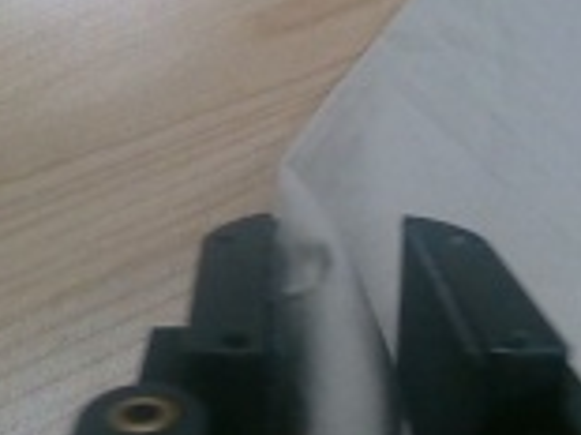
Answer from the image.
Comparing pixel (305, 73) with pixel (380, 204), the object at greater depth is pixel (305, 73).
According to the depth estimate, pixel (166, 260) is 11.7cm from the camera.
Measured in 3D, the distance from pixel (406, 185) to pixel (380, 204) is 0.5cm.
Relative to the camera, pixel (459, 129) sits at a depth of 12.1cm.
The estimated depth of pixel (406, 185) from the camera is 11.0cm.
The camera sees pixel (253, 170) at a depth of 12.6cm.
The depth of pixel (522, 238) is 10.7cm.
